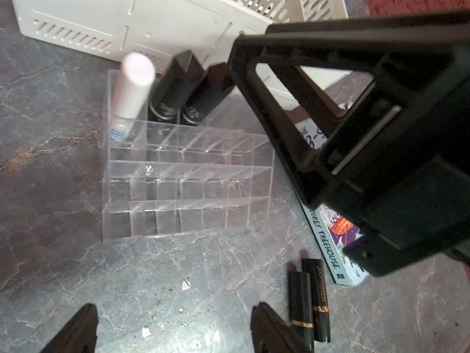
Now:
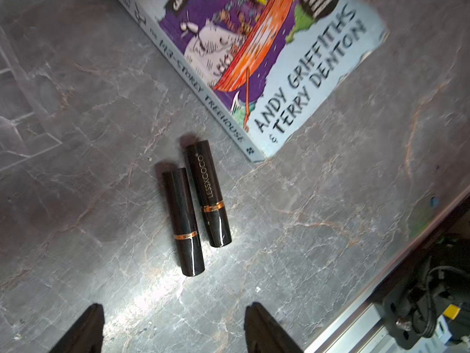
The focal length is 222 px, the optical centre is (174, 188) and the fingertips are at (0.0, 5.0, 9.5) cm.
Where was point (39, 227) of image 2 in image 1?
[215, 281]
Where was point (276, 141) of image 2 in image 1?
[359, 276]
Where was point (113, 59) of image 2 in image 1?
[274, 190]
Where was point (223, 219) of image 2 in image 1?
[326, 321]
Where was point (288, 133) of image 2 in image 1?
[365, 273]
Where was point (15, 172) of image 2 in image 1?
[212, 236]
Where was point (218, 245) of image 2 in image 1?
[321, 340]
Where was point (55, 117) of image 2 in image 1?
[240, 210]
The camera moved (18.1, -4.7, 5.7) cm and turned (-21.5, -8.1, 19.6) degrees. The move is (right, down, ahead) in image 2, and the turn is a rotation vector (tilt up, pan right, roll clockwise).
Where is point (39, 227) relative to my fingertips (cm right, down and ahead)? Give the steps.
In image 1: (215, 281)
Lens distortion: small
With the camera's turn undone = (215, 281) rotated by (21.5, 8.1, -19.6) degrees = (259, 173)
Disparity in x = 259 - 39 = 220 px
Pixels from centre = 259 - 174 = 85 px
Depth = (focal length * move right - pixels from centre * move ahead) / disparity = (222 * 18.1 - 85 * 5.7) / 220 = (4018.2 - 484.5) / 220 = 3533.7 / 220 = 16.1 cm
Right of the camera ~ -9.8 cm
Down from the camera ~ 2.6 cm
Offset = (right, down, depth) - fingertips = (-9.8, 2.6, 16.1) - (0.0, 5.0, 9.5) = (-9.8, -2.4, 6.6) cm
Is that point where the fingertips would close? no
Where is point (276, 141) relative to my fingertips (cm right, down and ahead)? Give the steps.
In image 1: (359, 276)
Lens distortion: small
With the camera's turn undone = (359, 276) rotated by (21.5, 8.1, -19.6) degrees = (421, 117)
Disparity in x = 421 - 276 = 145 px
Pixels from centre = 421 - 174 = 247 px
Depth = (focal length * move right - pixels from centre * move ahead) / disparity = (222 * 18.1 - 247 * 5.7) / 145 = (4018.2 - 1407.9) / 145 = 2610.3 / 145 = 18.0 cm
Right of the camera ~ 8.3 cm
Down from the camera ~ -3.6 cm
Offset = (right, down, depth) - fingertips = (8.3, -3.6, 18.0) - (0.0, 5.0, 9.5) = (8.3, -8.6, 8.5) cm
Is that point where the fingertips would close? no
